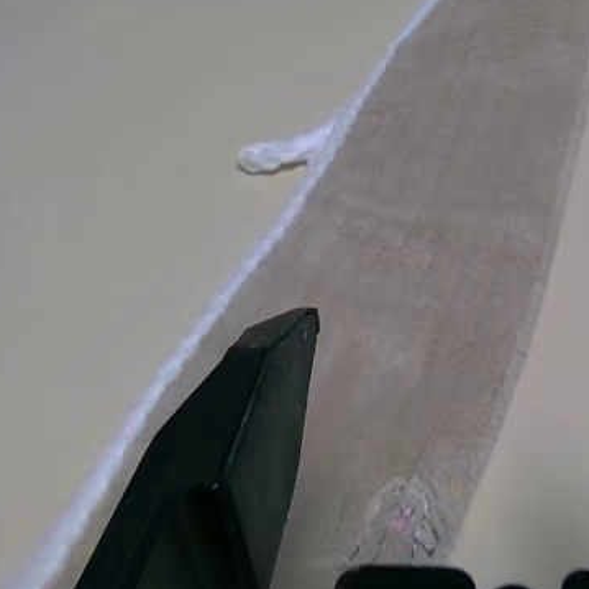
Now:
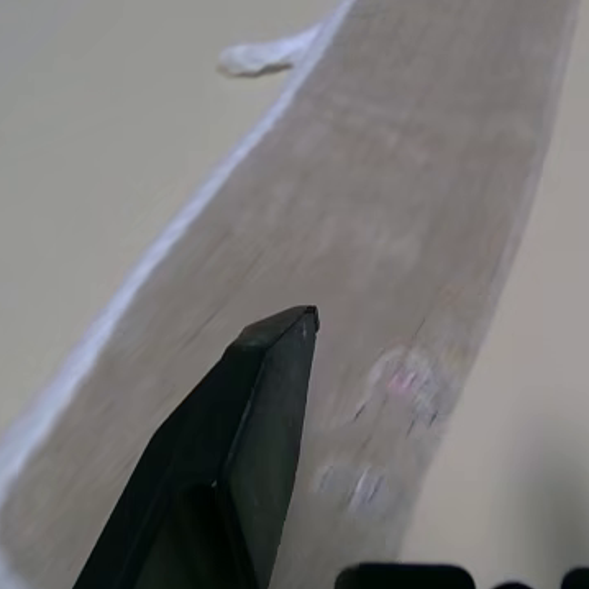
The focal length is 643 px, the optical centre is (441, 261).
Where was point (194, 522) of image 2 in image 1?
on the gripper
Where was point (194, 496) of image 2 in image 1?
on the gripper
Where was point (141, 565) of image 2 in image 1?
on the gripper
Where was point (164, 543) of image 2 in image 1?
on the gripper
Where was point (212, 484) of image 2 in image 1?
on the gripper
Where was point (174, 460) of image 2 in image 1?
on the gripper
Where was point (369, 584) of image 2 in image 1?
on the gripper
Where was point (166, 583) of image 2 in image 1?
on the gripper
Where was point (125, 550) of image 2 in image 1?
on the gripper
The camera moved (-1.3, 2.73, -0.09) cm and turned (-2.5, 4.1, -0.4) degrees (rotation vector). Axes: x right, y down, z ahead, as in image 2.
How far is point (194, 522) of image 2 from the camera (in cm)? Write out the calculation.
In image 1: it moves with the camera, so can't triangulate
Estimated depth ~ 6.9 cm
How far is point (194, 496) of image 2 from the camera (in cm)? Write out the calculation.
In image 1: it moves with the camera, so can't triangulate
Estimated depth ~ 6.9 cm
